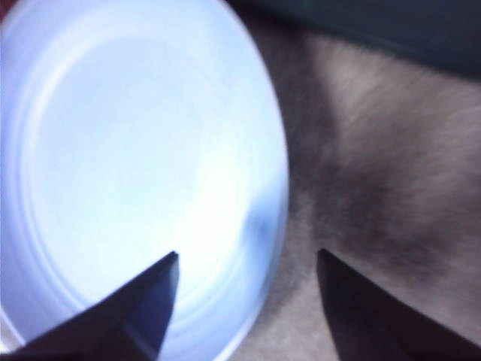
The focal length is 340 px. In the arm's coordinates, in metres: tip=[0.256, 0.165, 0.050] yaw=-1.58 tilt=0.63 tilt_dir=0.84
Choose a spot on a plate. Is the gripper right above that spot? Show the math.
Plate: pixel (144, 142)
Where the gripper would land: (271, 252)
Error right in the picture ≈ -0.070 m
Error up in the picture ≈ 0.050 m
Picture right, in the arm's axes = (cos(yaw), sin(yaw)) = (cos(-1.58), sin(-1.58)) = (-0.009, -1.000)
Picture up, in the arm's axes = (-sin(yaw), cos(yaw)) = (1.000, -0.009)
Move = error right × picture right + error up × picture up = -0.070 × (-0.009, -1.000) + 0.050 × (1.000, -0.009) = (0.051, 0.070) m
New position = tip + move = (0.256, 0.165) + (0.051, 0.070) = (0.307, 0.235) m
Distance to move = √(0.051² + 0.070²) = 0.087 m
Lined up (within 0.02 m)? 0.087 ≥ 0.02, so no
